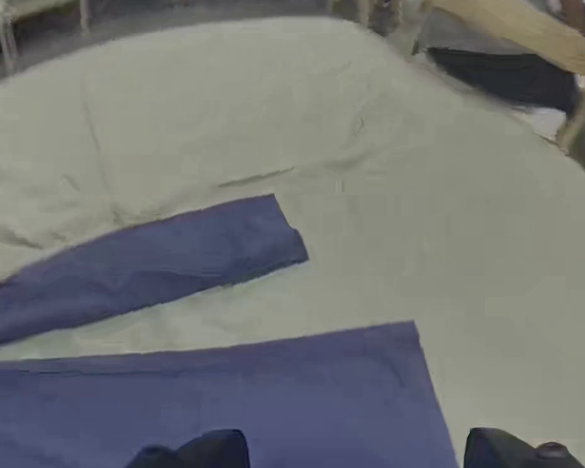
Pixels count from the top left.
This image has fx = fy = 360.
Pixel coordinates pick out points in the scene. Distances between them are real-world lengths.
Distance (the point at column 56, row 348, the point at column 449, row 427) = 31.0cm.
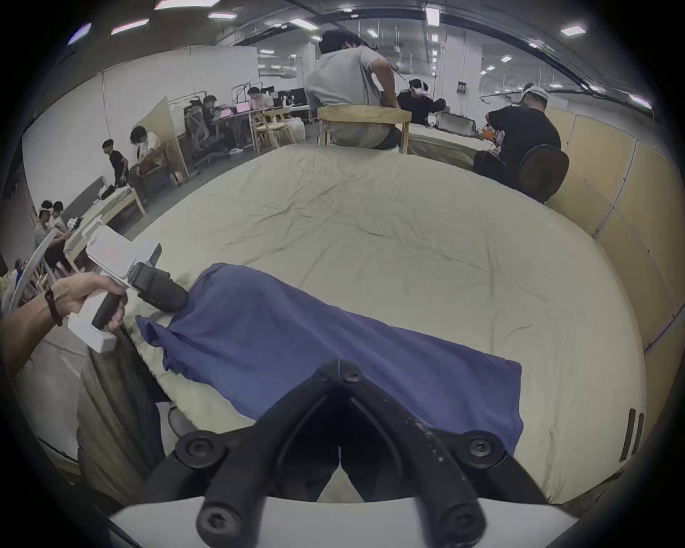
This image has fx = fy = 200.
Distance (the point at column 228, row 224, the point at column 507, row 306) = 62.9cm.
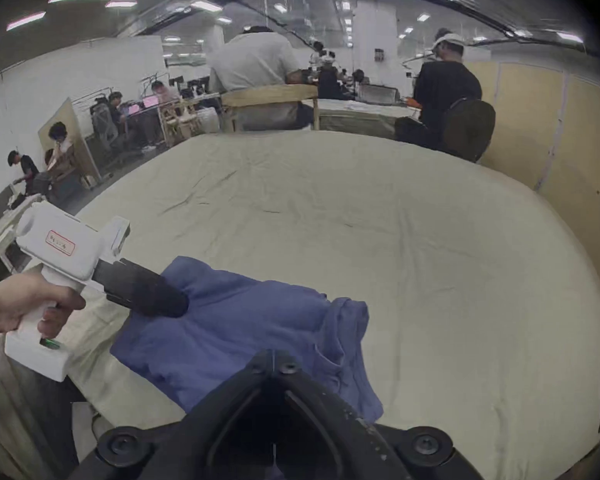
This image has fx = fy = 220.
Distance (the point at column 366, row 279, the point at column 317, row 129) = 113.0cm.
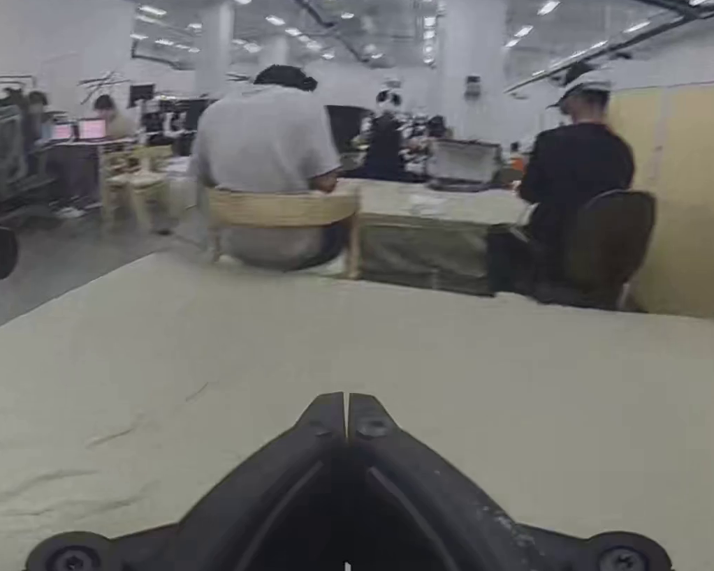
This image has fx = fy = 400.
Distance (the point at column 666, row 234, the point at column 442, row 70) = 502.3cm.
